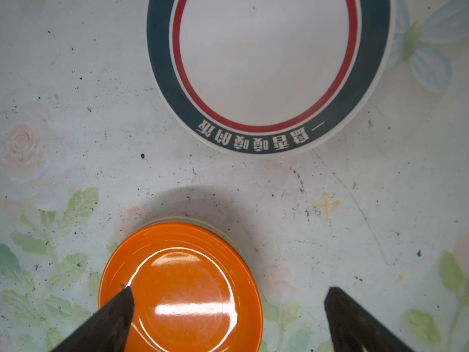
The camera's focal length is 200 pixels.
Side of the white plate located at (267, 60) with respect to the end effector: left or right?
Right
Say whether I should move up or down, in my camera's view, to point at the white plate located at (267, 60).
Up
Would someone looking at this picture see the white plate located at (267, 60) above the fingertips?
Yep
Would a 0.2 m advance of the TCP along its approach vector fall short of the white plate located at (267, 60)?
Nope
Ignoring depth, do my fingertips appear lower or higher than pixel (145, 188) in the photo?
Lower
